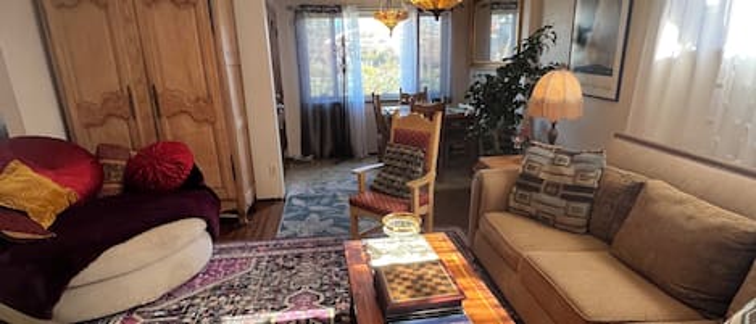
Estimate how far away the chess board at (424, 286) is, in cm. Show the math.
Edge pixels: (377, 296), (459, 287)
True size ≈ 31.0 cm
Apparent size = sqrt((459 - 377)^2 + (296 - 287)^2) = 82 px
Focal length ≈ 390 px
Depth = focal length * true size / apparent size = 390 * 31.0 / 82 = 147.4 cm
